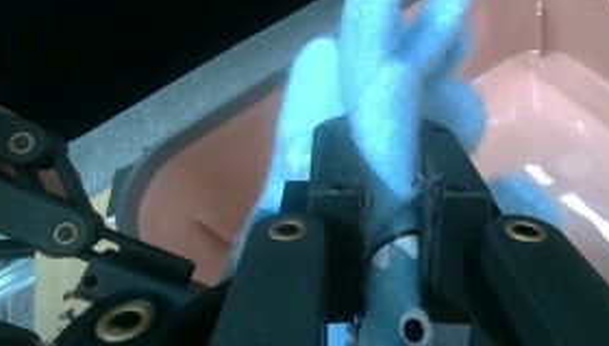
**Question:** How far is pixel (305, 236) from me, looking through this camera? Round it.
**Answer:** Approx. 7 cm

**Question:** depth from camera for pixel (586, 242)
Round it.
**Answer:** Approx. 22 cm

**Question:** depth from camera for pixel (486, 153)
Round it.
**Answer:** Approx. 26 cm

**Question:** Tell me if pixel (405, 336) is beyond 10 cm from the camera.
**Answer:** No

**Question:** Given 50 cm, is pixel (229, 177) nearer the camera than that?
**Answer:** Yes

